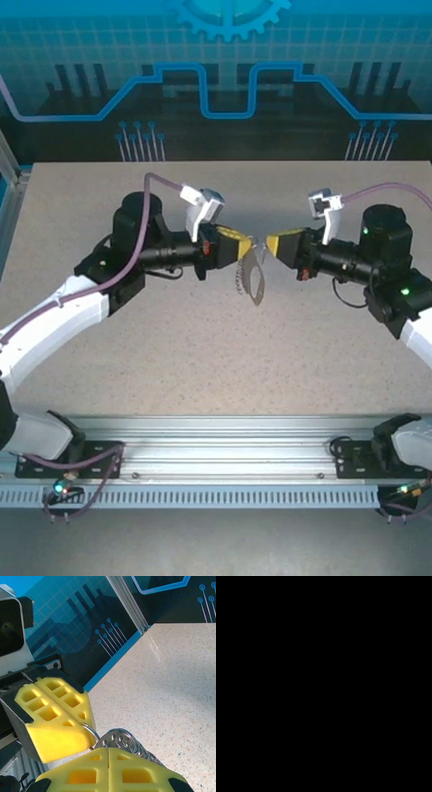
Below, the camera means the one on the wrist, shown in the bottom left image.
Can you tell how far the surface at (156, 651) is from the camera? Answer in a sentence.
Relative to the camera, the surface at (156, 651) sits at a depth of 69.3 centimeters.
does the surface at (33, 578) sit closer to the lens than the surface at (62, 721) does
no
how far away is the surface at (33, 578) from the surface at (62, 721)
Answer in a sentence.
The straight-line distance between the surface at (62, 721) and the surface at (33, 578) is 69.7 centimeters.
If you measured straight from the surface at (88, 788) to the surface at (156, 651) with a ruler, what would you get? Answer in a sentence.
Measured point to point, the surface at (88, 788) and the surface at (156, 651) are 67.8 centimeters apart.
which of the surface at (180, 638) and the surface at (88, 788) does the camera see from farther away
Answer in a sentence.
In terms of distance to the camera, between the surface at (180, 638) and the surface at (88, 788) the larger belongs to the surface at (180, 638).
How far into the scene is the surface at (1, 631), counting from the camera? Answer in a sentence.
In this image, the depth of the surface at (1, 631) is roughly 13.1 centimeters.
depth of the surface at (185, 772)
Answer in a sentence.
The camera is separated from the surface at (185, 772) by 36.4 centimeters.
